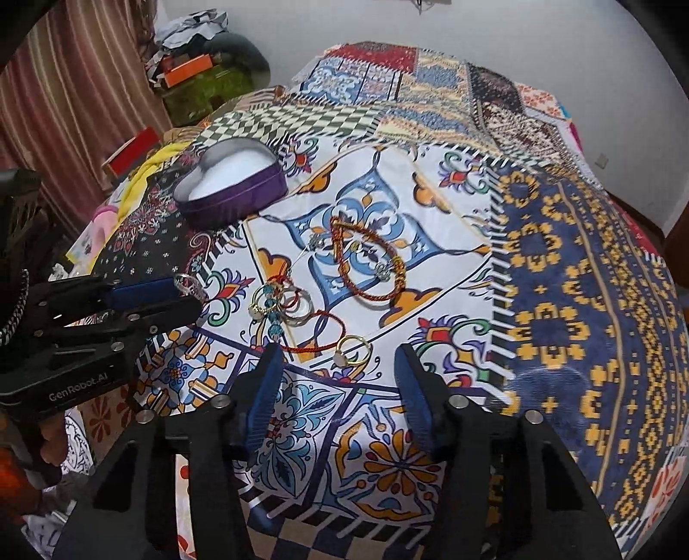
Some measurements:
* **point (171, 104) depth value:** 115 cm
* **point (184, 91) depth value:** 105 cm
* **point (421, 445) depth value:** 7 cm
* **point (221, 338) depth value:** 15 cm
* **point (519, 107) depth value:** 41 cm
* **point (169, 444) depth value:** 6 cm
